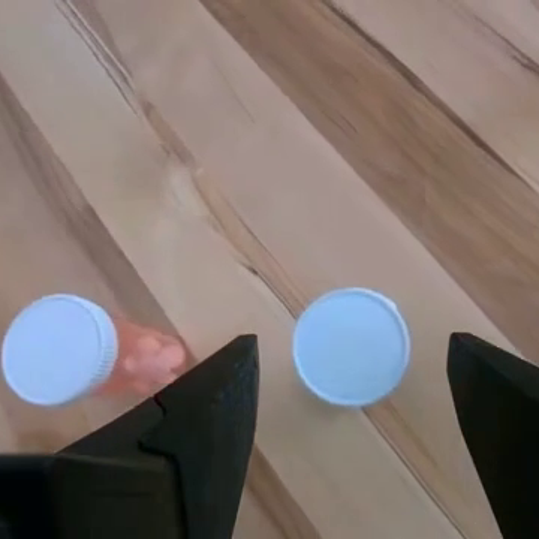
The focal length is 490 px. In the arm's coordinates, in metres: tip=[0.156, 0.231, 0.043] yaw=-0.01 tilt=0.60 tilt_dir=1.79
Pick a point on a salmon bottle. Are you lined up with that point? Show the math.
Salmon bottle: pixel (77, 352)
Where the gripper would land if lowered straight down: (362, 354)
Offset right in the image: about -0.066 m
Offset up in the image: about -0.001 m
Image right, in the arm's axes = (cos(yaw), sin(yaw)) = (cos(-0.01), sin(-0.01)) = (1.000, -0.010)
Image up, in the arm's axes = (-sin(yaw), cos(yaw)) = (0.010, 1.000)
Move = offset right * image right + offset up * image up = -0.066 * (1.000, -0.010) + (-0.001) * (0.010, 1.000) = (-0.066, 0.000) m
New position = tip + move = (0.156, 0.231) + (-0.066, 0.000) = (0.090, 0.231) m
Length of the move = sqrt((-0.066)^2 + 0.000^2) = 0.066 m
Lined up (within 0.02 m)? 0.066 >= 0.02, so no
